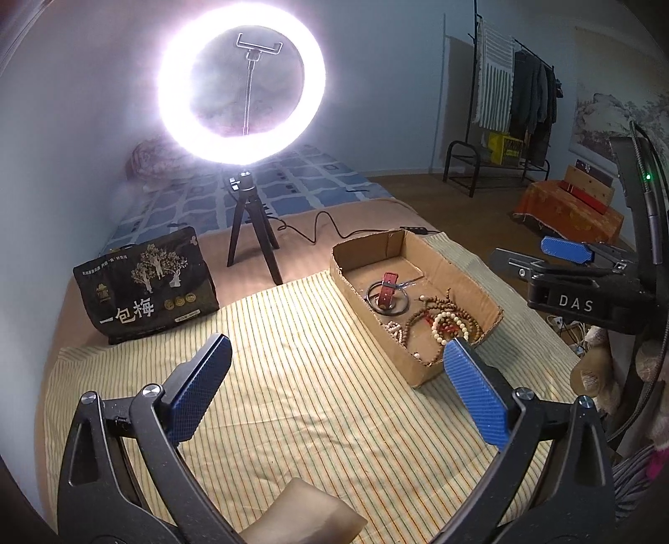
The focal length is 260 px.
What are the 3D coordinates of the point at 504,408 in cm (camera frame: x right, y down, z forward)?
(5.0, 4.3, 5.5)

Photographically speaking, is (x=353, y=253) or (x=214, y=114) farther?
(x=353, y=253)

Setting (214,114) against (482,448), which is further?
(214,114)

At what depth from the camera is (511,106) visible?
1.494m

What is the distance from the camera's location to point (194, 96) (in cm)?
25.9

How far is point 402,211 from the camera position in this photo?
70.2 cm

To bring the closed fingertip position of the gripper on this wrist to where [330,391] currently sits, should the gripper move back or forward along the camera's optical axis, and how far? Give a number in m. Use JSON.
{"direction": "forward", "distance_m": 0.163}

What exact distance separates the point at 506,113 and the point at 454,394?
226.1 centimetres

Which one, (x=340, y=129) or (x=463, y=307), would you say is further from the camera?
(x=340, y=129)

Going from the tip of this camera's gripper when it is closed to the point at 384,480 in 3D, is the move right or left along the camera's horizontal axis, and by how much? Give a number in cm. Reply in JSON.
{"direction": "right", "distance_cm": 5.4}

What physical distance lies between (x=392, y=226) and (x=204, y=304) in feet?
1.532

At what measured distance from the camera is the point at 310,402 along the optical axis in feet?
0.921

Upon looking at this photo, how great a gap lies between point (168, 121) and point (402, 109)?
1.899m

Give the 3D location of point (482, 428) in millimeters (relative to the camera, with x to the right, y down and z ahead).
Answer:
(49, 54, 62)

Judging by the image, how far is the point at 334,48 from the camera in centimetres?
126.0

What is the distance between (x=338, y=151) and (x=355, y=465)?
183.0 cm

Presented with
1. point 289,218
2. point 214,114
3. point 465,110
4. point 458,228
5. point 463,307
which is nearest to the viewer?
point 214,114

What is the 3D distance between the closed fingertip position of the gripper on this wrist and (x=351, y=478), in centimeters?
20.8

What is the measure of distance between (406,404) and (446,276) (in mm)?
231

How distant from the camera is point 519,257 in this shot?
147 mm

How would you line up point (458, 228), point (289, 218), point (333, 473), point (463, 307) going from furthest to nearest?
point (458, 228) → point (289, 218) → point (463, 307) → point (333, 473)

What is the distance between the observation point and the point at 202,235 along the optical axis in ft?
1.978

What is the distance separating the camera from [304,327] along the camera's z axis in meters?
0.378

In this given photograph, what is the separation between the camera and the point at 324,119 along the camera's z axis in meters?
1.553

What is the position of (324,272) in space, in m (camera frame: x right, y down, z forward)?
(-0.019, 0.014, 0.479)

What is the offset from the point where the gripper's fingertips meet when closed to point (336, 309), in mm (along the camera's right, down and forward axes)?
(2, 36, 274)

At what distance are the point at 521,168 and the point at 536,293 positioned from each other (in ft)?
8.359
